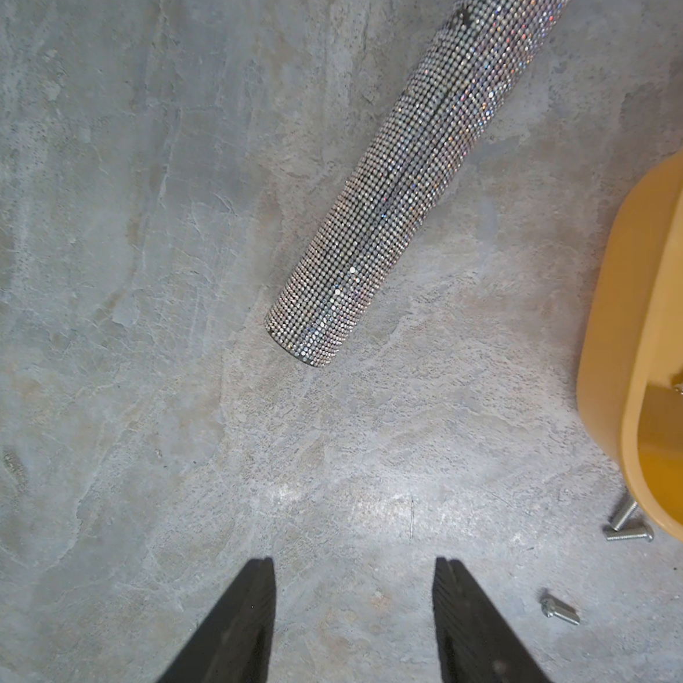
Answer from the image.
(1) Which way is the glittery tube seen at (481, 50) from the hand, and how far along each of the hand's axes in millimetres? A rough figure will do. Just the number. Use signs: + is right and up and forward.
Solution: 48, 117, 118
